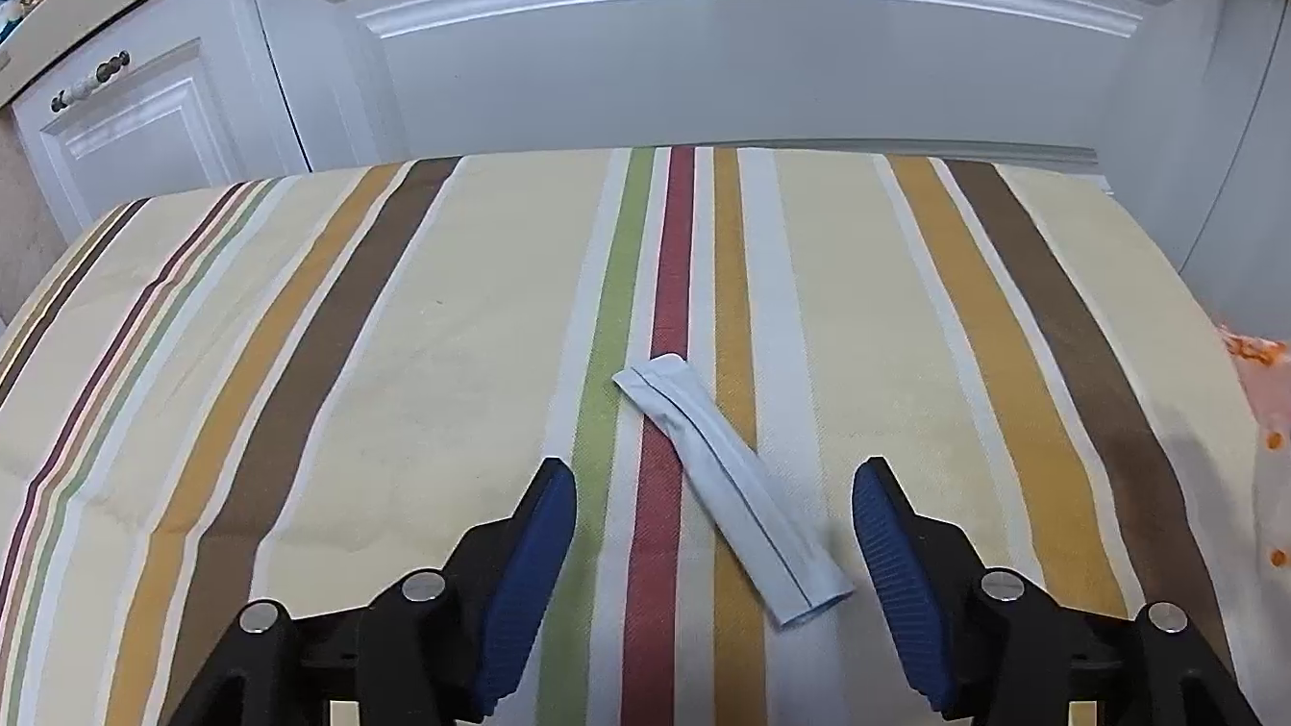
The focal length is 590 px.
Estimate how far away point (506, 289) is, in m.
0.218
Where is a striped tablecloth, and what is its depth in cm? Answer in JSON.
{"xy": [350, 377], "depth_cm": 18.5}
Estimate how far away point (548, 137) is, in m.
0.400
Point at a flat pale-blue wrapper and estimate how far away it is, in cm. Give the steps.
Pixel: (730, 488)
Opposite edges: (701, 505), (763, 462)
Span in the image = √((763 - 701)² + (505 - 462)²) = 75 px
Real span ≈ 2.0 cm
Distance from the camera = focal length × real span / span in the image = 590 × 2.0 / 75 = 15.7 cm
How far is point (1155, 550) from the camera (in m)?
0.133
